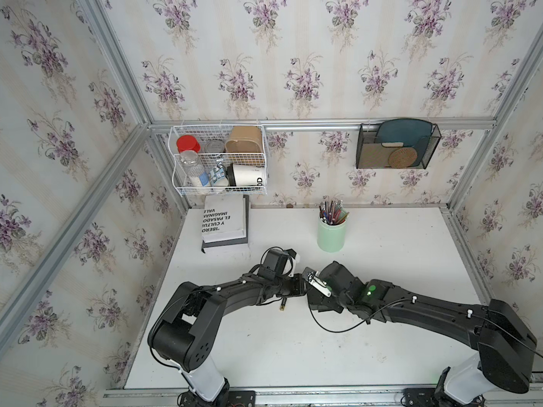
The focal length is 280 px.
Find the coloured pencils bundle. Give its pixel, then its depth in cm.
(331, 213), 101.6 cm
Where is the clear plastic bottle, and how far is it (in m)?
(192, 165), 0.874 m
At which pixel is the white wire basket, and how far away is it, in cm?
(218, 159), 95.4 cm
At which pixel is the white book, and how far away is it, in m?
(224, 218), 1.074 m
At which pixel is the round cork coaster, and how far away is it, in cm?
(402, 157), 99.2 cm
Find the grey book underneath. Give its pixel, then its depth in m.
(231, 242), 1.083 m
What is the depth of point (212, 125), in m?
0.937
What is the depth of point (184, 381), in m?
0.547
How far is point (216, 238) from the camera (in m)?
1.058
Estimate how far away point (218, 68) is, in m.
0.853
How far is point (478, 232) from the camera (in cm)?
110.7
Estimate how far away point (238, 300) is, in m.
0.578
